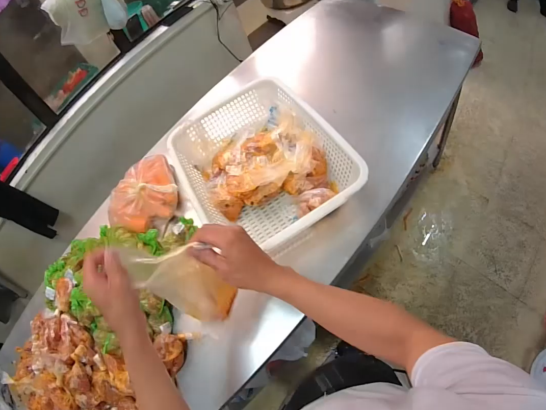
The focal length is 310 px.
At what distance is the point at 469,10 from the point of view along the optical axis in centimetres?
150.3

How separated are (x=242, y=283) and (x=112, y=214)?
0.547 metres

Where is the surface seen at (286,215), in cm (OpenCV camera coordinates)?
(3.1, 2.3, 72.7)

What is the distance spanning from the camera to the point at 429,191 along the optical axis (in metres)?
1.573

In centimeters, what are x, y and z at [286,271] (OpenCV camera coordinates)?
(1.8, 8.8, 40.9)

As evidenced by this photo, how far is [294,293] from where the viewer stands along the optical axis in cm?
40.8

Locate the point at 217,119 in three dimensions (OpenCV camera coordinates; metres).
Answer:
(-0.154, -0.241, 0.847)

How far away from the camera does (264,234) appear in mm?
718

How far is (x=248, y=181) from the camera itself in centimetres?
70.9

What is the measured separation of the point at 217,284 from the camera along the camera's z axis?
48.3 centimetres

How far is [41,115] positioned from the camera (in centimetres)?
107.6

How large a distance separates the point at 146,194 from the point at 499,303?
1.627 m

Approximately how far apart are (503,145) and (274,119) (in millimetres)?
1559

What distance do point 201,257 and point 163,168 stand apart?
494 mm

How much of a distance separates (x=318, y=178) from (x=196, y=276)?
394 millimetres

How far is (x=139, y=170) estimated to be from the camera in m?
0.830

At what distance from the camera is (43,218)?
1216 millimetres
